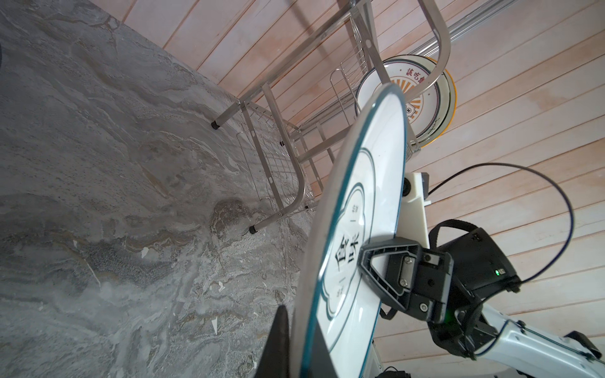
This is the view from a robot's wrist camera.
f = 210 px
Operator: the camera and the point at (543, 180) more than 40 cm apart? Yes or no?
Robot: yes
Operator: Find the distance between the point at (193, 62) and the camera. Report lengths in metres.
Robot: roughly 0.48 m
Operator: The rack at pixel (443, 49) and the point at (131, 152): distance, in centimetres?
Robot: roughly 44 cm
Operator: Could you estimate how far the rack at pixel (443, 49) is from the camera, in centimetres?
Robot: roughly 28 cm
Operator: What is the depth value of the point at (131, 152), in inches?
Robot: roughly 11 in
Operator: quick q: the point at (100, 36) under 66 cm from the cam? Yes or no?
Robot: yes
